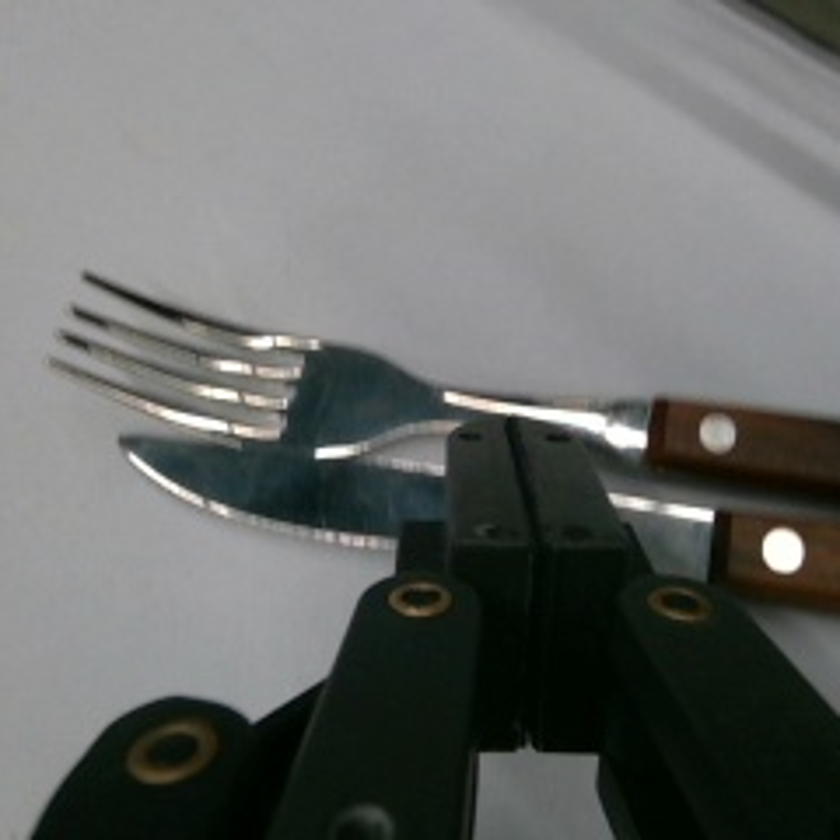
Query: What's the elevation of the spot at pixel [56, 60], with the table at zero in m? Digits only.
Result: 0.000
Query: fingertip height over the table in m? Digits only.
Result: 0.022
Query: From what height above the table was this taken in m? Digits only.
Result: 0.127
